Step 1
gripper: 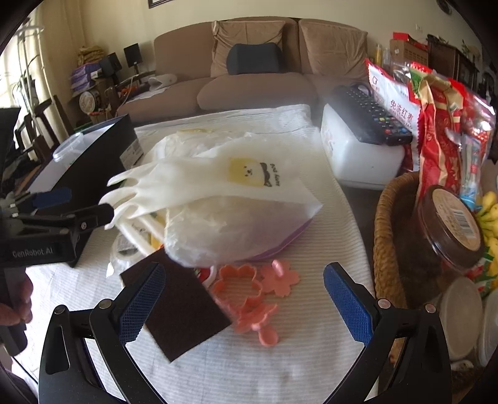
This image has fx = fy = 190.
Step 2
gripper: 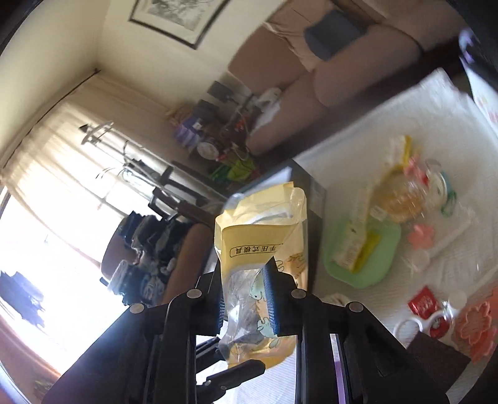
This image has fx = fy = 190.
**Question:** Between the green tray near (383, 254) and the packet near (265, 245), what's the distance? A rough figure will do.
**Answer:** Best guess: 25 cm.

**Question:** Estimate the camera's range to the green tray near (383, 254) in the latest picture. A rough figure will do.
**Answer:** About 23 cm from the camera.

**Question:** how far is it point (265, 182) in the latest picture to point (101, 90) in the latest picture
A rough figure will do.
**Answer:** It comes to 262 cm.

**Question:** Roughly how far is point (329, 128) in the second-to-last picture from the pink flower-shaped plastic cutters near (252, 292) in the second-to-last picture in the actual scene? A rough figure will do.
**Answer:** Looks like 29 cm.

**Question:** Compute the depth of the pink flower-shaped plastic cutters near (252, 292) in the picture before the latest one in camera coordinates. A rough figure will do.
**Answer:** It's 19 cm away.

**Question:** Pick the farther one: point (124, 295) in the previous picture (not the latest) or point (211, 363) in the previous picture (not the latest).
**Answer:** Point (211, 363) in the previous picture (not the latest) is deeper.

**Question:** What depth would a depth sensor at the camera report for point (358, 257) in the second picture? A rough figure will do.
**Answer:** I'd estimate 27 cm.

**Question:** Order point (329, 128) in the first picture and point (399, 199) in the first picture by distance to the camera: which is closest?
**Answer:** Looks like point (399, 199) in the first picture.

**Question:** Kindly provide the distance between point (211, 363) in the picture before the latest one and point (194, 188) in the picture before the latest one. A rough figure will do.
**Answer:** Approximately 18 cm.

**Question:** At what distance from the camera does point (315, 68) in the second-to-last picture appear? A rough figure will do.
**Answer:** 106 cm, roughly.

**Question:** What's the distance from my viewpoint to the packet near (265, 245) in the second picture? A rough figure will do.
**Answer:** Close to 9 cm.

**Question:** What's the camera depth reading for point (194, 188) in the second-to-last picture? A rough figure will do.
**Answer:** Approximately 19 cm.

